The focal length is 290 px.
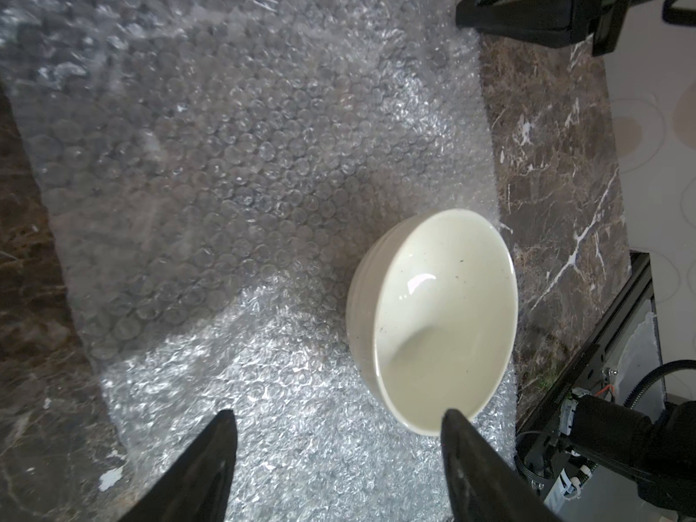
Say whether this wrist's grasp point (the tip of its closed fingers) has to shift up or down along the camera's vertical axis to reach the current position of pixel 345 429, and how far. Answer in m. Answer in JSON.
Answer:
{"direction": "down", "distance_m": 0.057}

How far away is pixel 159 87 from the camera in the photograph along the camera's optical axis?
0.139 meters

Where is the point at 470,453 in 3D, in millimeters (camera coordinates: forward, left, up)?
(77, -31, -47)

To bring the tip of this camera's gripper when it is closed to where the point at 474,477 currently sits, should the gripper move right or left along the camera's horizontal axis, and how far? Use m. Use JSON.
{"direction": "right", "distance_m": 0.035}

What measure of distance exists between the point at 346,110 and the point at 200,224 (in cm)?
11.6

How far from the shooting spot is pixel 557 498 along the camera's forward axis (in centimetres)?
35.0

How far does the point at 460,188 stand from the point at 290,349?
186mm

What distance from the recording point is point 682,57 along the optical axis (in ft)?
1.251

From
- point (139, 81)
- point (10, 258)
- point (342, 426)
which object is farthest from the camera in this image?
point (342, 426)

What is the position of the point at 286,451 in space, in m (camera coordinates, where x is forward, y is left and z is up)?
(0.178, 0.038, -0.109)

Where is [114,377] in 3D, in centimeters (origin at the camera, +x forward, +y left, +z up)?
(13.3, 11.0, -5.1)

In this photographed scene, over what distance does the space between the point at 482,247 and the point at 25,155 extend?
9.01 inches

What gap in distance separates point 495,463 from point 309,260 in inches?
5.29

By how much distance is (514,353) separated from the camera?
0.305m

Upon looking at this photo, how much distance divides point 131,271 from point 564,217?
1.364 feet

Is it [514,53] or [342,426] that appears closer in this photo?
[342,426]

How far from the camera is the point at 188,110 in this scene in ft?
0.477

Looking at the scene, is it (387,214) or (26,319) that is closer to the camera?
(26,319)

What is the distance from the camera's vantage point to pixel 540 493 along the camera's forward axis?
0.317 metres

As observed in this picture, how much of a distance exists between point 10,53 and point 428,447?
1.071 ft

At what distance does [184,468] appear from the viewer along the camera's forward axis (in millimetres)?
68

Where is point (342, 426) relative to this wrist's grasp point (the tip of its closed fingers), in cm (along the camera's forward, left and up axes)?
(10.4, 0.1, -5.5)

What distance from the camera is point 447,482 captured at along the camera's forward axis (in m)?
0.092

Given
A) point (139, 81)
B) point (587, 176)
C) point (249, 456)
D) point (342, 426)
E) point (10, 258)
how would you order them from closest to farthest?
point (10, 258) < point (139, 81) < point (249, 456) < point (342, 426) < point (587, 176)

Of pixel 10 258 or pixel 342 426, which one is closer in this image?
pixel 10 258

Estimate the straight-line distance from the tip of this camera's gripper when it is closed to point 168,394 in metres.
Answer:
0.101

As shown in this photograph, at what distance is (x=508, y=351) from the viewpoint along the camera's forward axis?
7.68 inches
